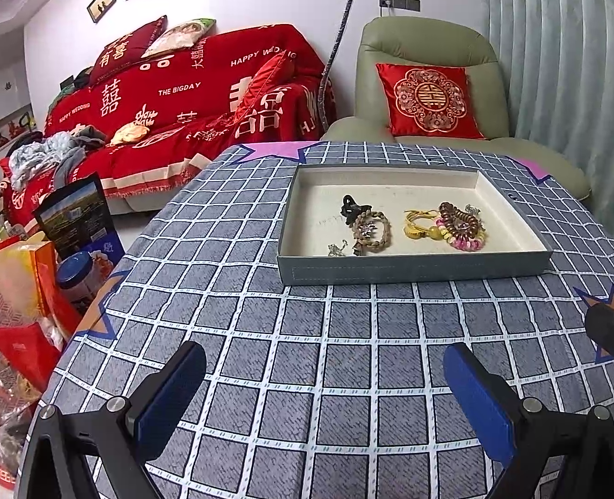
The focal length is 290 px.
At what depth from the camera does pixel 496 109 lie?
1.017m

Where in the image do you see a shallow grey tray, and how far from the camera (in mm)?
[414, 266], 240 mm

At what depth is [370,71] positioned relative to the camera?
1.108m

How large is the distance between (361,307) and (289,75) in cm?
125.8

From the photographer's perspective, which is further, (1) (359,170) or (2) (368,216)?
(1) (359,170)

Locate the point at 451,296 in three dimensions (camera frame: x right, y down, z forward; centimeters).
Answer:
(13.2, 4.2, 23.5)

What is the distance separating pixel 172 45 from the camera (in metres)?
1.269

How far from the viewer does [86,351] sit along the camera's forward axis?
0.206 meters

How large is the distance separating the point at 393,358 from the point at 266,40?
169.8 centimetres

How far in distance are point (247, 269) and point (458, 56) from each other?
1433 millimetres

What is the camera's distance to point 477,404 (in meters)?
0.070

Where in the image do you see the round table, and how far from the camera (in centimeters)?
[366, 361], 19.6 centimeters

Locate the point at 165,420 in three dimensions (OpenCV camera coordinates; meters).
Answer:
(-0.045, 0.052, 0.069)

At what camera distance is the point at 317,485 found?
0.128 meters

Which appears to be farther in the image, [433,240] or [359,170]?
[359,170]

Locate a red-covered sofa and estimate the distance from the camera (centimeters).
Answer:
(183, 98), 144.0 centimeters

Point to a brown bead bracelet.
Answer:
(373, 232)

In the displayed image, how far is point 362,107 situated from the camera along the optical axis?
1173 millimetres

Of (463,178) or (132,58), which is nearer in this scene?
(463,178)

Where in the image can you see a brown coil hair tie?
(456, 218)

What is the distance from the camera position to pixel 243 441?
154 millimetres

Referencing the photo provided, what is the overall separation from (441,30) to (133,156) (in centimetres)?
161.5
